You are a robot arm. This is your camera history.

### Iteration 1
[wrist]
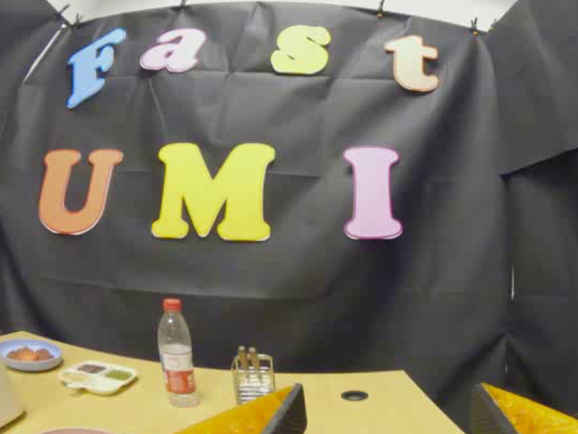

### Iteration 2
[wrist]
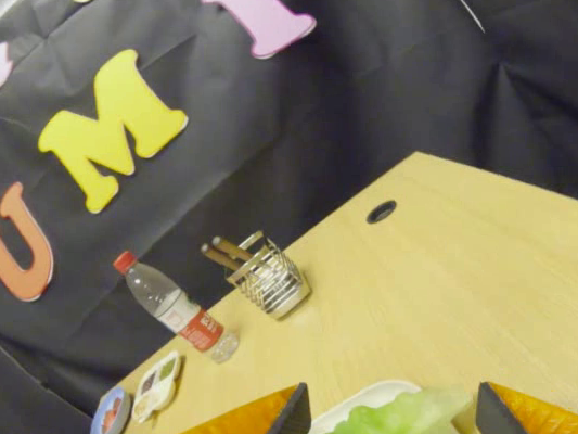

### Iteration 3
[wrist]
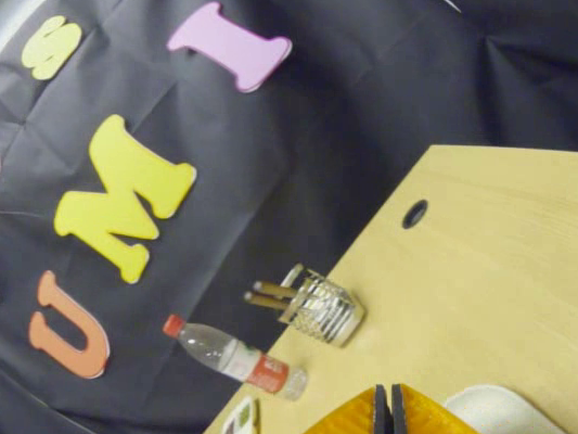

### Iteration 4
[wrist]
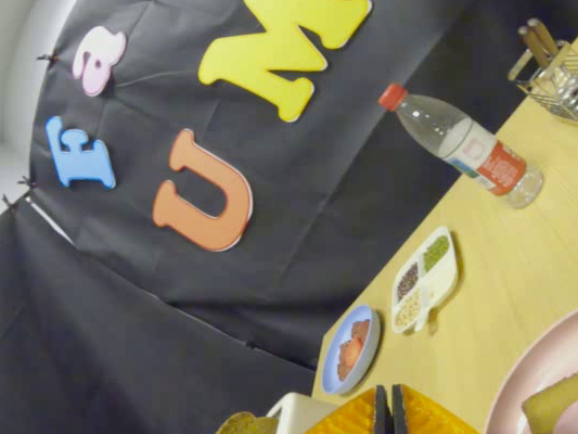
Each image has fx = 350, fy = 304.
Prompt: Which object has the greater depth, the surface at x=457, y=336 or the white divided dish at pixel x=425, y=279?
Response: The more distant is the white divided dish at pixel x=425, y=279.

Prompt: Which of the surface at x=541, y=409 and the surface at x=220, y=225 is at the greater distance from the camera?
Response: The surface at x=220, y=225 is more distant.

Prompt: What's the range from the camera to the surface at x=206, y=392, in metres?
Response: Roughly 0.894 meters from the viewpoint.

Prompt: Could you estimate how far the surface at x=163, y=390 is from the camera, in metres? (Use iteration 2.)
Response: Close to 0.525 meters.

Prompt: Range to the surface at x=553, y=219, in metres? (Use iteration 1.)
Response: 0.717 meters or so.

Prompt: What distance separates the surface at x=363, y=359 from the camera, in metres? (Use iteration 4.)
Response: Close to 0.527 meters.

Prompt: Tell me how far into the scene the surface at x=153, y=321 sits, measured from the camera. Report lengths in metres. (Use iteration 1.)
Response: 0.930 meters from the camera.

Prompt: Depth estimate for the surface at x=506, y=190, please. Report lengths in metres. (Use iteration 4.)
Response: The surface at x=506, y=190 sits about 0.353 meters away.

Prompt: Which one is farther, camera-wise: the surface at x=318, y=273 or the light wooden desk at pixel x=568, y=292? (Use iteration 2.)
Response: My answer is the surface at x=318, y=273.

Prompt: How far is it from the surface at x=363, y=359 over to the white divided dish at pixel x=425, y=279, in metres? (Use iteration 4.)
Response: I'd say 0.188 meters.

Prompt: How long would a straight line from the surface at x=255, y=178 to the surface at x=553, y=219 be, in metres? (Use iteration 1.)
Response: About 0.848 meters.

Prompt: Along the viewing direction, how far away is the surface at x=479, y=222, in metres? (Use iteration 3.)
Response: That's 0.372 meters.

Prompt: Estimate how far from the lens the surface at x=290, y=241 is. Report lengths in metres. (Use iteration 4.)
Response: It's roughly 0.912 meters from the lens.

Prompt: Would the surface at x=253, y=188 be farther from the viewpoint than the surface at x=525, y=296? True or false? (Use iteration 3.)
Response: true

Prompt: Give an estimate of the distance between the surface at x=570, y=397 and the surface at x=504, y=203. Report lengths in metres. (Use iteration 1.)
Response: Around 0.711 meters, point to point.

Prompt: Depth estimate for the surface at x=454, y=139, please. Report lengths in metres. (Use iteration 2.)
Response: Close to 0.805 meters.

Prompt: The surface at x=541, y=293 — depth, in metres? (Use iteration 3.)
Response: 0.224 meters or so.

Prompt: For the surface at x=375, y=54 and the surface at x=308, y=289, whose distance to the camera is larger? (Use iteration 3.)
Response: Looks like the surface at x=375, y=54.

